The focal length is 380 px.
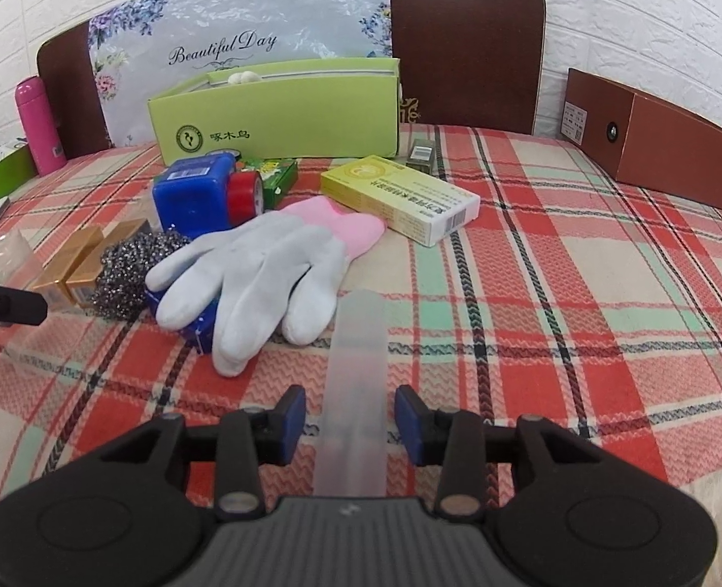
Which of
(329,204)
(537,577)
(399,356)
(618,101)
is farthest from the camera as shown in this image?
(618,101)

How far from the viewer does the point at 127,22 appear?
0.38 m

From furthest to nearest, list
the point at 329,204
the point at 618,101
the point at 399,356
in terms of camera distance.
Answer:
the point at 618,101, the point at 329,204, the point at 399,356

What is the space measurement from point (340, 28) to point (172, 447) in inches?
20.15

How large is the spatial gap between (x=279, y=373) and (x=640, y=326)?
0.736 feet

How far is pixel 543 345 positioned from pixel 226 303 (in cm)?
16.6

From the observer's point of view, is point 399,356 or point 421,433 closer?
point 421,433

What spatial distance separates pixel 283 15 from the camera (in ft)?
1.30

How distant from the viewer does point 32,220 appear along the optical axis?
330 mm

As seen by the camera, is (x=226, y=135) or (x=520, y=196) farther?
(x=226, y=135)

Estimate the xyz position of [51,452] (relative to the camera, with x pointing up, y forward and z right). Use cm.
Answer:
(-8.0, 13.0, -15.6)

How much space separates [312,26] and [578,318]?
1.525ft

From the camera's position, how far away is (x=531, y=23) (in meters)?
0.37

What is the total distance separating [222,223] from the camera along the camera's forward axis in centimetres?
25.1

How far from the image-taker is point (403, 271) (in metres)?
0.24

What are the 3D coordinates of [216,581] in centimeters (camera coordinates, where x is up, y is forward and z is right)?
(-3.8, 3.6, -1.9)

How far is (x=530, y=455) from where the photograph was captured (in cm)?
7.1

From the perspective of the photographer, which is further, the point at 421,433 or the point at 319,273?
the point at 319,273

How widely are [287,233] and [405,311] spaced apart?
80 millimetres

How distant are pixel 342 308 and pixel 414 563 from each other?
160 millimetres

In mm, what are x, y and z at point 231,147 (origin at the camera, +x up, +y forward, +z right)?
(160, 372, -140)

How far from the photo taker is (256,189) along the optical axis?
257 mm

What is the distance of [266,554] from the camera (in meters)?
0.04
